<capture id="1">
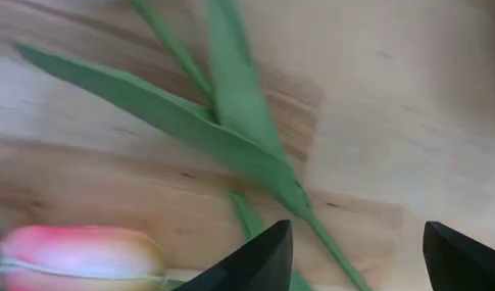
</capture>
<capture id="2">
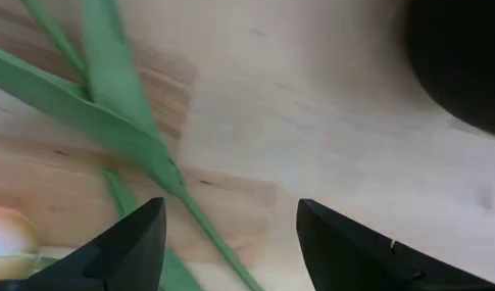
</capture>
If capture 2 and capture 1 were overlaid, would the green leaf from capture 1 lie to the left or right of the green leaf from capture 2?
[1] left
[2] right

[2] right

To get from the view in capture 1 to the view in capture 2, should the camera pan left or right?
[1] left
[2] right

[2] right

